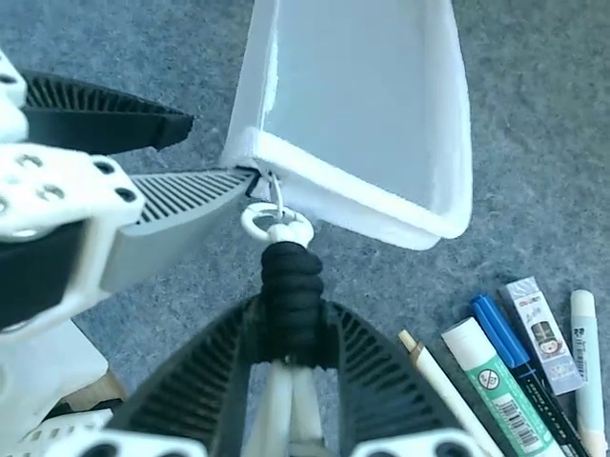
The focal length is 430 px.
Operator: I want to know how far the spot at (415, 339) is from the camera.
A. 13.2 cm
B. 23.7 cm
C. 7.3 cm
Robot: B
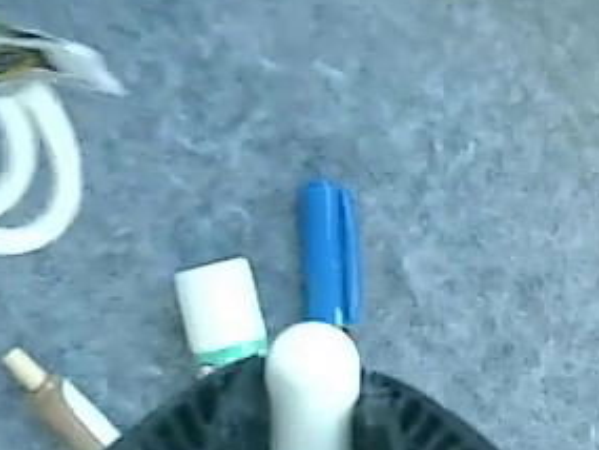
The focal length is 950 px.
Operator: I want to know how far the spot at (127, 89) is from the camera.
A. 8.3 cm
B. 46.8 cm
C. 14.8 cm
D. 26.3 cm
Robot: D
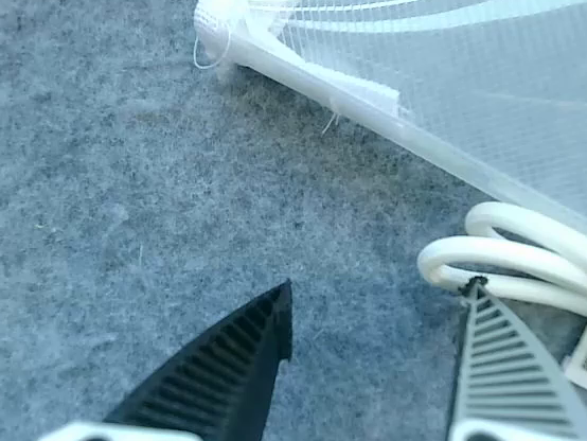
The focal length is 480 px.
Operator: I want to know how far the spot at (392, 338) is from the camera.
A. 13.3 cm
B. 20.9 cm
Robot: A
